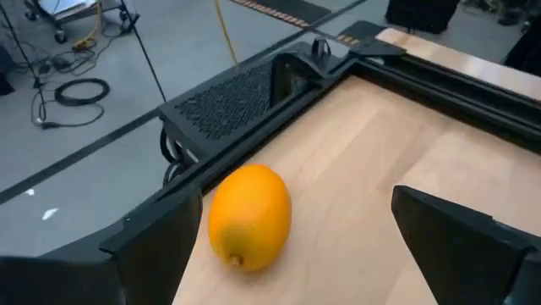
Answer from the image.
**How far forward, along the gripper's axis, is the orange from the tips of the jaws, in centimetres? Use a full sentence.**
Along the tool axis, the orange sits beyond the tool tip by 5.6 centimeters.

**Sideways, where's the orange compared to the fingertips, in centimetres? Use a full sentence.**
The lateral move that lines the hand up with the orange is 2.4 centimeters to the left.

